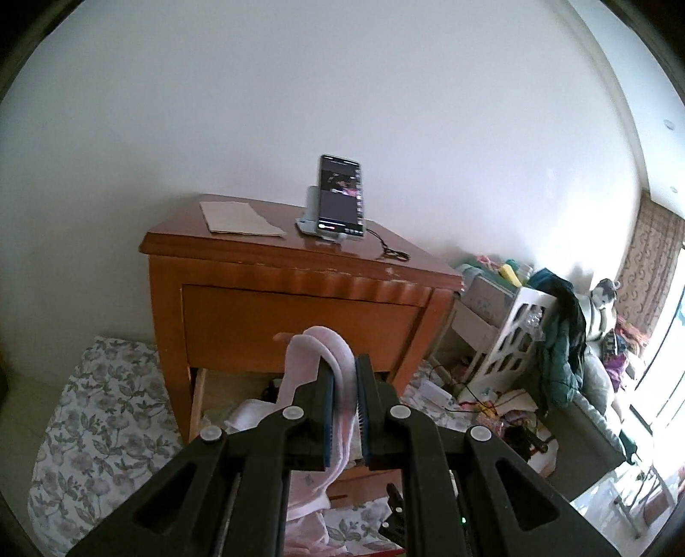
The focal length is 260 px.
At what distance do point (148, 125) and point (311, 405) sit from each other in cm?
77.7

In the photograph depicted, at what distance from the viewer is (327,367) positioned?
107mm

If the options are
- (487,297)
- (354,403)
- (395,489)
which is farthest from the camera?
(487,297)

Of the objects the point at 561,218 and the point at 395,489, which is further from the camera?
the point at 561,218

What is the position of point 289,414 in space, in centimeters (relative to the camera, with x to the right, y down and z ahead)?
(-1.7, 3.9, 7.8)

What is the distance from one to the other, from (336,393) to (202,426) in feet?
1.175

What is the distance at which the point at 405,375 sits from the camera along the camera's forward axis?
0.510m

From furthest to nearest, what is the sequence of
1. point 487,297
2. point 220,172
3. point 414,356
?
point 487,297
point 220,172
point 414,356

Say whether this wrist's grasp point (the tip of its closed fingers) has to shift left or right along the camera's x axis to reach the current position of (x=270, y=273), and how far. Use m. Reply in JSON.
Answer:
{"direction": "left", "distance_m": 0.091}

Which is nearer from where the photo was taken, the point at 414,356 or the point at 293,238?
the point at 293,238

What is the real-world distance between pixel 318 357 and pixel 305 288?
0.826 ft

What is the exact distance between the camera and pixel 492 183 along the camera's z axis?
799 millimetres

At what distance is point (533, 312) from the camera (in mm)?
775

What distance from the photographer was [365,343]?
1.455 feet

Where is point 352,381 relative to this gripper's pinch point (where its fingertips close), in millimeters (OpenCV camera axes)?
(5, 1, -26)

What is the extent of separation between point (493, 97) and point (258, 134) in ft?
2.748

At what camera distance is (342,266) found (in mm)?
330

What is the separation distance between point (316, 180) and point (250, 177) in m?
0.174

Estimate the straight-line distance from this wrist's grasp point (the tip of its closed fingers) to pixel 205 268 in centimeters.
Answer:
24.9

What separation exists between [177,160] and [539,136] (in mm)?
1362

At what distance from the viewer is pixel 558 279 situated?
84.4 centimetres

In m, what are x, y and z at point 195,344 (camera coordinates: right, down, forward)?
(-0.222, 0.076, 0.350)

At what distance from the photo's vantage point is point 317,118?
0.574 meters

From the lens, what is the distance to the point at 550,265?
1.121m

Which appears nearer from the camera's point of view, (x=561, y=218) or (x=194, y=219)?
(x=194, y=219)

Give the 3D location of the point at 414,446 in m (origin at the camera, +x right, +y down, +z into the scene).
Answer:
(0.020, 0.041, 0.061)

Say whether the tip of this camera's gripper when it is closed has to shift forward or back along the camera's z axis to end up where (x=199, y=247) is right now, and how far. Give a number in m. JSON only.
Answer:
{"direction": "forward", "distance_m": 0.137}
